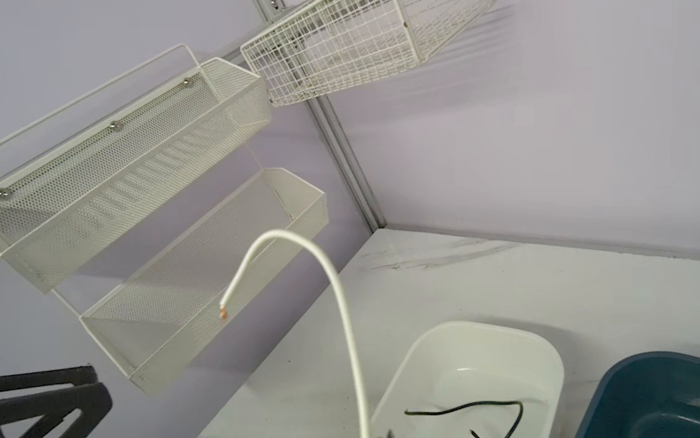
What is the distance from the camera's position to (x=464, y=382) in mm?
462

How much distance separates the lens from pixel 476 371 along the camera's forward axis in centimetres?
46.3

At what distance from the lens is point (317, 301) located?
738mm

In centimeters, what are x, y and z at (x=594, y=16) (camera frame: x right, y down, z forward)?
(24.8, -19.0, 41.1)

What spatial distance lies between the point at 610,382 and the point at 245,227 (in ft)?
1.722

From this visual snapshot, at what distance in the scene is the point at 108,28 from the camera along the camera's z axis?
56.5 centimetres

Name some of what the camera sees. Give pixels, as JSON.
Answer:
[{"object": "white cable", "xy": [342, 306]}]

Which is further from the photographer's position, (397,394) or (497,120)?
(497,120)

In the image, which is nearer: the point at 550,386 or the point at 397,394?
the point at 550,386

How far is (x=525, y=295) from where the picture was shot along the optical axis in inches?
20.76

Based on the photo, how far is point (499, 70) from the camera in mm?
511

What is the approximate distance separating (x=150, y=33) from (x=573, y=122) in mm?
572

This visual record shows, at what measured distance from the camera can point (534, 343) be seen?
1.300 ft

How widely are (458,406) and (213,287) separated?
0.392m

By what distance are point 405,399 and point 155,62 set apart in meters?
0.533

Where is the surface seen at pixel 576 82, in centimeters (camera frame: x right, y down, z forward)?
(25.7, -14.3, 45.9)

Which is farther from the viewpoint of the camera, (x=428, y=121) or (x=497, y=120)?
(x=428, y=121)

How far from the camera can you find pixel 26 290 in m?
0.526
